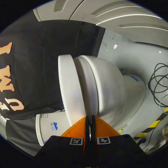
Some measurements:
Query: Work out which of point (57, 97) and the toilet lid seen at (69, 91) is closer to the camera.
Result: toilet lid seen at (69, 91)
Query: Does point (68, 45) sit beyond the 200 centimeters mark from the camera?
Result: No
